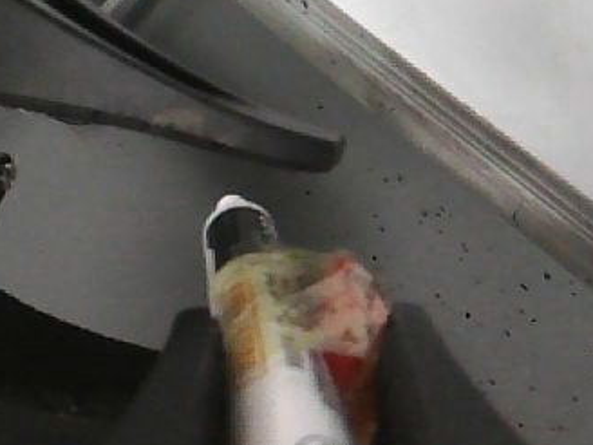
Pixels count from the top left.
The point at (111, 438) sits 3.4 in from the camera.
The scene depth at the point at (461, 398) is 3.5 in.
Along the camera's viewing axis, the point at (490, 302) is 45.4 in out.
The point at (301, 257) and the point at (490, 302) sit about 42.1 in from each other.
In this image, the point at (490, 270) is behind the point at (344, 286) by roughly 41.2 in.
In this image, the depth of the point at (301, 257) is roughly 4.6 in.
The actual distance between the point at (490, 270) and the point at (111, 438) is close to 43.6 in.
The point at (344, 286) and the point at (570, 337) are 42.0 in apart.
